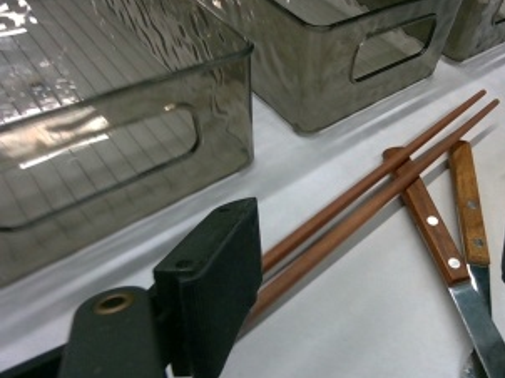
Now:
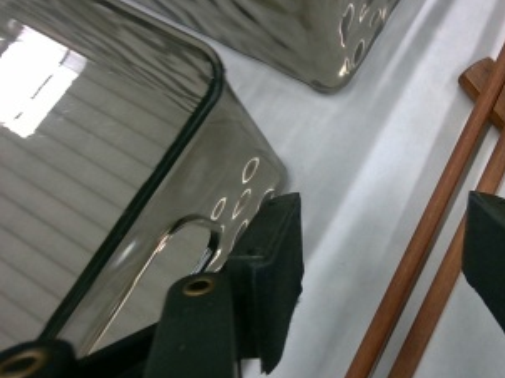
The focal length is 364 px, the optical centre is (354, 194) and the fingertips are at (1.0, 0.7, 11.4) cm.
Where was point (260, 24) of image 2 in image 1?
[278, 75]
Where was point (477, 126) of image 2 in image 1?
[381, 171]
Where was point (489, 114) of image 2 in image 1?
[391, 169]
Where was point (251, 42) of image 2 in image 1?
[269, 89]
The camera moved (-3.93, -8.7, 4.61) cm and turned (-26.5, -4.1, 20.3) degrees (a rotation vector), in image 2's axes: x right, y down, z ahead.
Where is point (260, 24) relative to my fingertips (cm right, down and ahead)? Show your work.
Same point in image 1: (278, 75)
Lens distortion: small
Corrected for the turn = (278, 75) rotated by (26.5, 4.1, -20.3) degrees = (205, -110)
Disparity in y = -110 - 24 = -134 px
Pixels from centre = -110 - 194 = -304 px
Depth = (focal length * move down - pixels from centre * move ahead) / disparity = (364 * (-8.7) - (-304) * 4.61) / (-134) = (-3166.8 - (-1401.44)) / (-134) = -1765.36 / (-134) = 13.2 cm
Right of the camera = (x - centre x) * depth / focal length = (260 - 354) * 13.2 / 364 = -3.4 cm
Down from the camera = (y - centre y) * depth / focal length = (24 - 194) * 13.2 / 364 = -6.2 cm
From the fingertips = (right, down, depth) - fingertips = (-3.4, -6.2, 13.2) - (1.0, 0.7, 11.4) = (-4.4, -6.9, 1.8) cm
Between the fingers? no
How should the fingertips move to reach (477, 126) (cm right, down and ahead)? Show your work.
Same point in image 1: (381, 171)
Lens distortion: small
Corrected for the turn = (381, 171) rotated by (26.5, 4.1, -20.3) degrees = (369, -29)
Disparity in y = -29 - 126 = -155 px
Pixels from centre = -29 - 194 = -223 px
Depth = (focal length * move down - pixels from centre * move ahead) / disparity = (364 * (-8.7) - (-223) * 4.61) / (-155) = (-3166.8 - (-1028.03)) / (-155) = -2138.77 / (-155) = 13.8 cm
Right of the camera = (x - centre x) * depth / focal length = (477 - 354) * 13.8 / 364 = 4.7 cm
Down from the camera = (y - centre y) * depth / focal length = (126 - 194) * 13.8 / 364 = -2.6 cm
From the fingertips = (right, down, depth) - fingertips = (4.7, -2.6, 13.8) - (1.0, 0.7, 11.4) = (3.7, -3.3, 2.4) cm
Between the fingers? no
